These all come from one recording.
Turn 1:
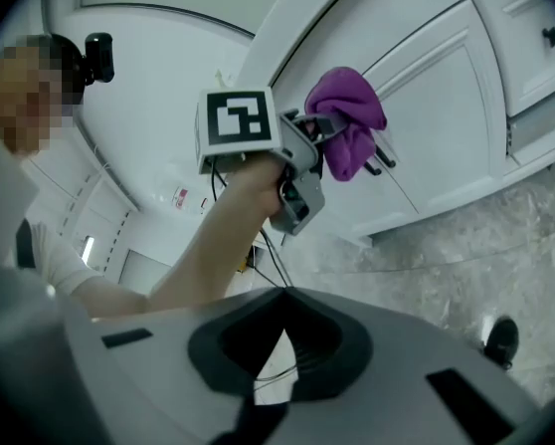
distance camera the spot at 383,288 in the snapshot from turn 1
572 mm
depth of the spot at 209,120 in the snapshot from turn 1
100 mm
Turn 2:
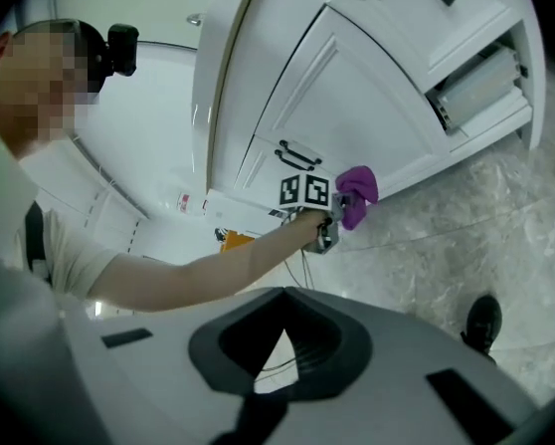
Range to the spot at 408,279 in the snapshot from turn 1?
486 mm
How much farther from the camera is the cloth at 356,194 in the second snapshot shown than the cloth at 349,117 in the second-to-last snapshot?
172 mm
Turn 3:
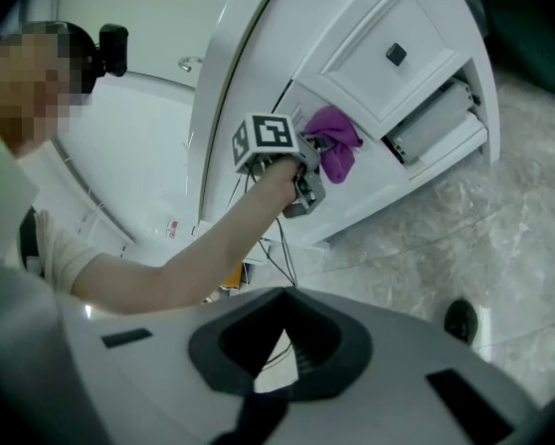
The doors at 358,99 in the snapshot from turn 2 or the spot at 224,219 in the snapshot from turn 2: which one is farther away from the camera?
the spot at 224,219 in the snapshot from turn 2
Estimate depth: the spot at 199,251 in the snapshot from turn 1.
139 mm
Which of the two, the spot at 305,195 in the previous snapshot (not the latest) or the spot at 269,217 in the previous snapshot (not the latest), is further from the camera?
the spot at 269,217 in the previous snapshot (not the latest)
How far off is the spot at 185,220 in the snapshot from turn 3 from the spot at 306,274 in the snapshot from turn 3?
1351 mm
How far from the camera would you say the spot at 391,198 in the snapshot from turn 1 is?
355 mm
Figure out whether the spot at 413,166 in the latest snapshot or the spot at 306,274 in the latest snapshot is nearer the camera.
the spot at 413,166 in the latest snapshot
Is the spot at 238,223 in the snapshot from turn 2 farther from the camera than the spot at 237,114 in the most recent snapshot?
yes
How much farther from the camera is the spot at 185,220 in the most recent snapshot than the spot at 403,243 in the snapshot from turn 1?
950 mm
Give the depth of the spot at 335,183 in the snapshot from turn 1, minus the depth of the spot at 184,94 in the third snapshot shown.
-252 mm
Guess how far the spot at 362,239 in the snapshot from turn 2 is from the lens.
710 mm
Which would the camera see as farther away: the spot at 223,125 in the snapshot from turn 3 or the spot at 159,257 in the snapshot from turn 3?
the spot at 159,257 in the snapshot from turn 3
